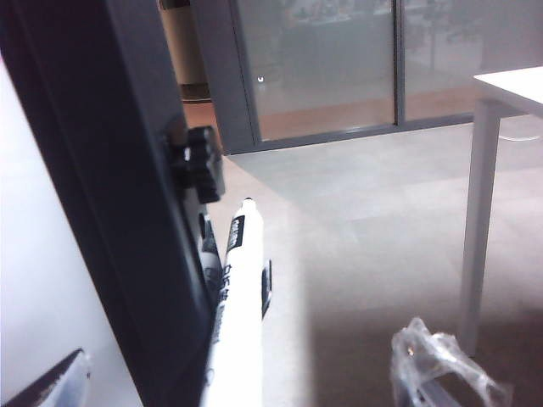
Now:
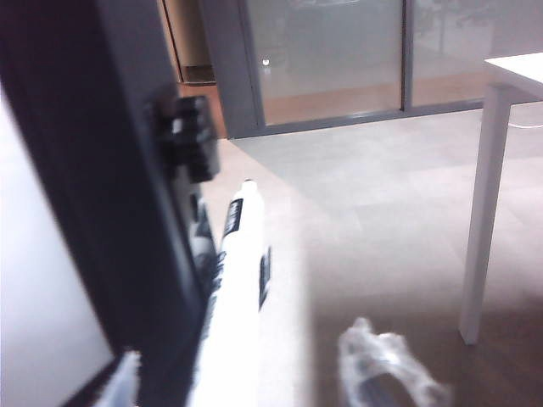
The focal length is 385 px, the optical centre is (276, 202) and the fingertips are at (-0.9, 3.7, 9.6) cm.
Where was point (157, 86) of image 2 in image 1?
[170, 119]
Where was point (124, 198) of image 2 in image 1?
[141, 218]
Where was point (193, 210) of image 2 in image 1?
[201, 228]
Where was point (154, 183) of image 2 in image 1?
[169, 203]
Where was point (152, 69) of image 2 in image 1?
[164, 103]
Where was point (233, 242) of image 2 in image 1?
[237, 256]
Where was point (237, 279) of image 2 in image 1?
[242, 291]
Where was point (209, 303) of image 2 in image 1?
[217, 312]
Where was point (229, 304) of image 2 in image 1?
[236, 313]
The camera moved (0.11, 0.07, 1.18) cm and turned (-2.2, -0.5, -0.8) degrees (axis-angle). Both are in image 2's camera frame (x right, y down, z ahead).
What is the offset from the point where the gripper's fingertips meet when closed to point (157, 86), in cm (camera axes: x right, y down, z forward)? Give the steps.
Match in image 1: (170, 119)
Lens distortion: small
Without the rotation = (170, 119) rotated by (2.2, 0.5, 0.8) degrees = (174, 102)
Shift in x = 174 - 157 = 17 px
Pixels from centre = 174 - 276 = -102 px
Depth = (focal length · move right - pixels from centre · move ahead) / shift = (385 · 0.11 - (-102) · 1.18) / 17 = (42.35 - (-120.36)) / 17 = 162.71 / 17 = 9.6 cm
Right of the camera = (x - centre x) · depth / focal length = (157 - 276) · 9.6 / 385 = -3.0 cm
Down from the camera = (y - centre y) · depth / focal length = (86 - 202) · 9.6 / 385 = -2.9 cm
Offset = (right, down, depth) - fingertips = (-3.0, -2.9, 9.6) - (-0.9, 3.7, 9.6) = (-2.1, -6.6, 0.0) cm
If I closed now, would that point be between the fingertips? no
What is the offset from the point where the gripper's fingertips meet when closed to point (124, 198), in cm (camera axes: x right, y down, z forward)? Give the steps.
Match in image 1: (141, 218)
Lens distortion: small
Without the rotation = (141, 218) rotated by (2.2, 0.5, 0.8) degrees = (145, 201)
Shift in x = 145 - 124 = 21 px
Pixels from centre = 145 - 276 = -131 px
Depth = (focal length · move right - pixels from centre · move ahead) / shift = (385 · 0.11 - (-131) · 1.18) / 21 = (42.35 - (-154.58)) / 21 = 196.93 / 21 = 9.4 cm
Right of the camera = (x - centre x) · depth / focal length = (124 - 276) · 9.4 / 385 = -3.7 cm
Down from the camera = (y - centre y) · depth / focal length = (198 - 202) · 9.4 / 385 = -0.1 cm
Offset = (right, down, depth) - fingertips = (-3.7, -0.1, 9.4) - (-0.9, 3.7, 9.6) = (-2.8, -3.8, -0.2) cm
If I closed now, would that point be between the fingertips? no
